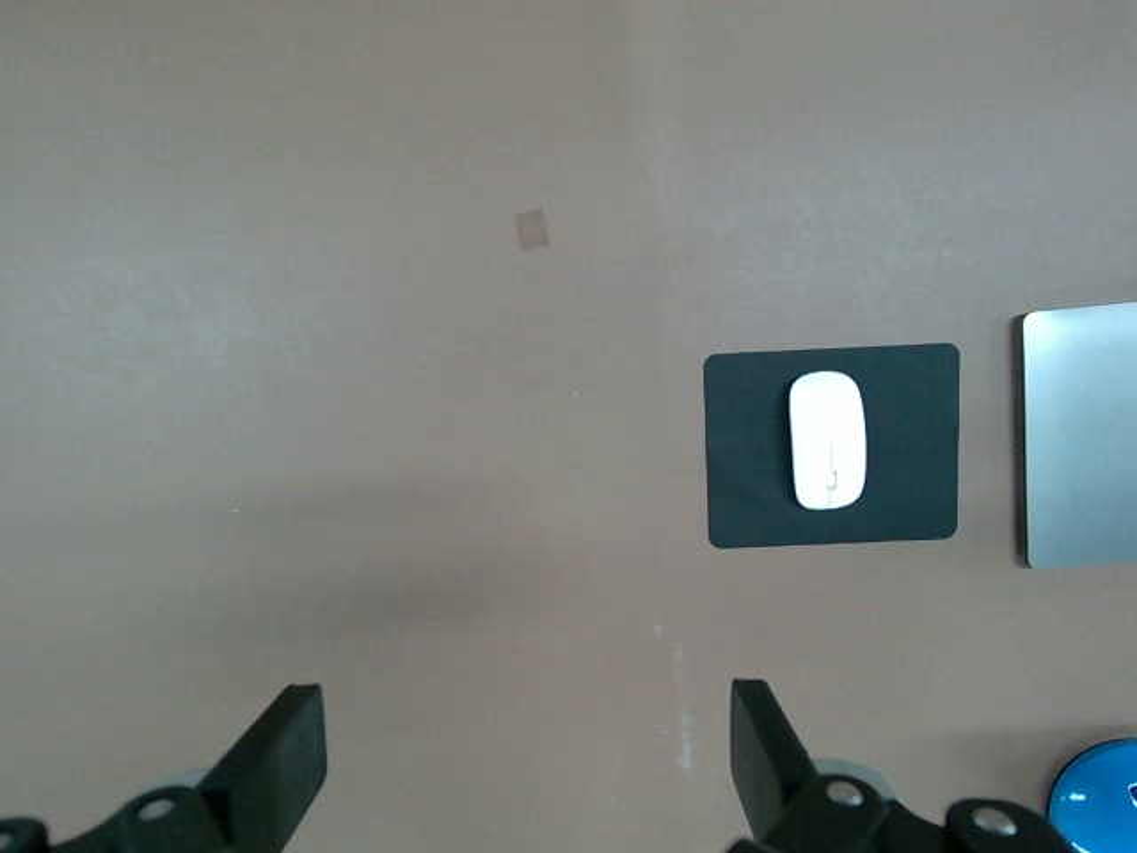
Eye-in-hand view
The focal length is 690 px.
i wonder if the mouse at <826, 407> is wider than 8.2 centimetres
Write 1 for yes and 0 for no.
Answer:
0
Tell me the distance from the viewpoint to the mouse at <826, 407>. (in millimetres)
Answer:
547
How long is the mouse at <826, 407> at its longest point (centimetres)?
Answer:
11.2
